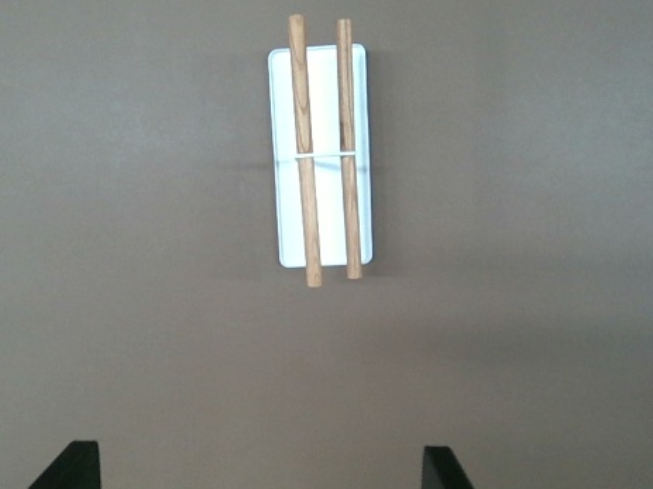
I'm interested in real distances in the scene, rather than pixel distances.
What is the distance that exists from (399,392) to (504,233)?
0.222 m

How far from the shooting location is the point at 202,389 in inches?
25.56

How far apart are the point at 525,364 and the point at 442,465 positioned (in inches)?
22.01

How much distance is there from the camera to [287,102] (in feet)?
1.997

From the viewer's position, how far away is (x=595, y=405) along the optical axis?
0.657m

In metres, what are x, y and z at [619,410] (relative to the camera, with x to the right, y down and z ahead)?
(0.349, 0.199, 0.658)

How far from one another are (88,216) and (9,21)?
231mm

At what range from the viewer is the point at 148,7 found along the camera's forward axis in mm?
601

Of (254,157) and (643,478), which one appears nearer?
(254,157)

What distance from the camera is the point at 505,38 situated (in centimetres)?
61.1

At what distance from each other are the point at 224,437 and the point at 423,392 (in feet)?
0.816

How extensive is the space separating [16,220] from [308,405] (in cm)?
41.1

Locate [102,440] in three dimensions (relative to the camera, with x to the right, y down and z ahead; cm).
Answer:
(-28.0, 24.5, 65.4)

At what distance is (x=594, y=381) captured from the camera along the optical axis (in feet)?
2.143

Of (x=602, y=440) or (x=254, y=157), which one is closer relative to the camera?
(x=254, y=157)

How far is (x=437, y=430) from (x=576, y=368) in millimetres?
178

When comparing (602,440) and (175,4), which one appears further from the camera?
(602,440)

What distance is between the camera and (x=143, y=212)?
626 mm

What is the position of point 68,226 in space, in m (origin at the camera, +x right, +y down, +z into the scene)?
(-0.303, -0.021, 0.626)

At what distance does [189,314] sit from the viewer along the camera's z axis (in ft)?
2.098

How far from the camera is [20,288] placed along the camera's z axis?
632 millimetres
